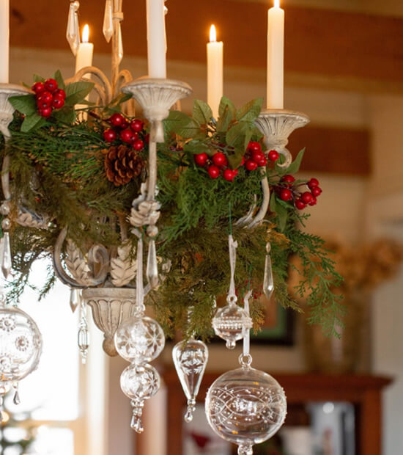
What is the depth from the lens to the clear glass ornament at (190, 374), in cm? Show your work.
Edges: (177, 343), (192, 419)
Real size parallel to the image plane ≈ 10.6 cm
Apparent size = √((192 − 177)² + (419 − 343)²) = 77 px
Focal length ≈ 1660 px
Distance from the camera = focal length × real size ÷ apparent size = 1660 × 10.6 ÷ 77 = 228.5 cm
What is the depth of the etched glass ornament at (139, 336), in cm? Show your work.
Edges: (114, 339), (165, 339)
Real size parallel to the image plane ≈ 6.3 cm
Apparent size = 165 − 114 = 51 px
Distance from the camera = focal length × real size ÷ apparent size = 1660 × 6.3 ÷ 51 = 205.1 cm
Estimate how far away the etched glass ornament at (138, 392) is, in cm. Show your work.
Edges: (153, 366), (130, 426)
Real size parallel to the image plane ≈ 8.2 cm
Apparent size = √((153 − 130)² + (426 − 366)²) = 64 px
Distance from the camera = focal length × real size ÷ apparent size = 1660 × 8.2 ÷ 64 = 212.7 cm
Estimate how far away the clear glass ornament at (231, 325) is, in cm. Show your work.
Edges: (244, 307), (219, 337)
Real size parallel to the image plane ≈ 5.0 cm
Apparent size = √((244 − 219)² + (337 − 307)²) = 39 px
Distance from the camera = focal length × real size ÷ apparent size = 1660 × 5.0 ÷ 39 = 212.8 cm
